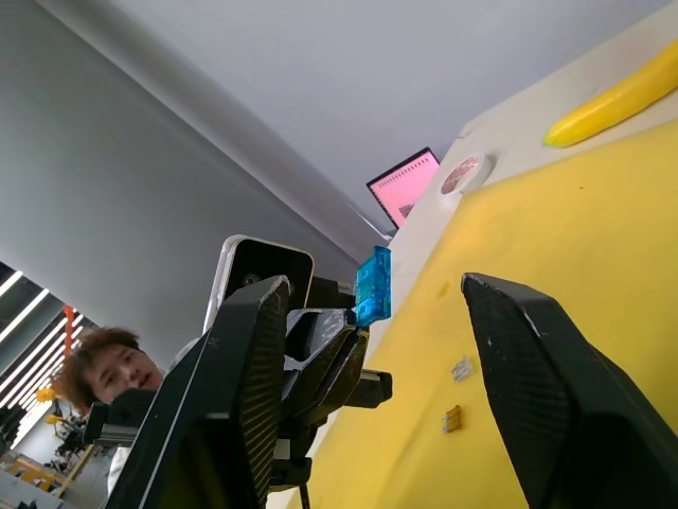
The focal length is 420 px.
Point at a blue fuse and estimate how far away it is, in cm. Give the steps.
Position in the image: (375, 270)
Opposite edges: (372, 256), (372, 322)
Apparent span = 322 - 256 = 66 px
Physical span ≈ 1.7 cm
Depth = focal length · physical span / apparent span = 420 · 1.7 / 66 = 10.8 cm
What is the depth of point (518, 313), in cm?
7.3
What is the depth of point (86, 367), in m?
1.062
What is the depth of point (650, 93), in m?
0.419
